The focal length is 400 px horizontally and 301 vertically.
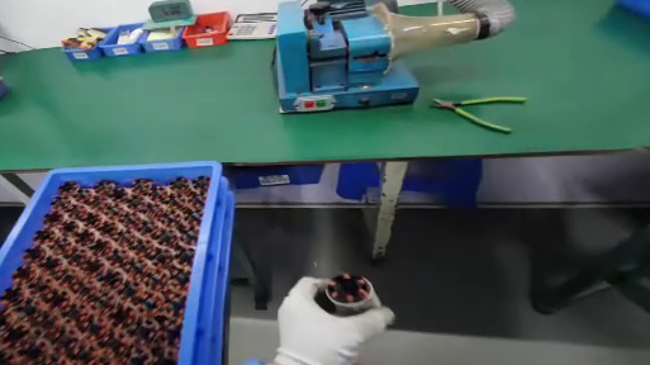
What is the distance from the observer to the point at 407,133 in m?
1.08

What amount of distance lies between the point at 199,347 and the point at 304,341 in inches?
8.11

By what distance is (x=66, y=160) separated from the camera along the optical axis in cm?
124.6

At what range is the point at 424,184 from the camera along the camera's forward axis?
4.674 ft

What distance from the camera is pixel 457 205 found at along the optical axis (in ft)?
4.94

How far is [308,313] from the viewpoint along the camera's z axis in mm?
443

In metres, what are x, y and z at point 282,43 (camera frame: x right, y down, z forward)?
(-0.074, -0.350, 0.740)

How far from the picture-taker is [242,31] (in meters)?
1.18

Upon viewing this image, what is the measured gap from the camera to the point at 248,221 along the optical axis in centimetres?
158.8

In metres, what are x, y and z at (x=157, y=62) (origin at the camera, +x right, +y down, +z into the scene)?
(-0.515, -0.504, 1.144)

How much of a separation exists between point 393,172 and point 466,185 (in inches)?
21.21

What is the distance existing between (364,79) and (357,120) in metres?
0.14

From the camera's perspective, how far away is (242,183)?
1.35 meters

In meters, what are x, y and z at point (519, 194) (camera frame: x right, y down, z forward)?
(0.556, 0.032, 1.503)

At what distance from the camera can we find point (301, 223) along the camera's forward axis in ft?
5.51
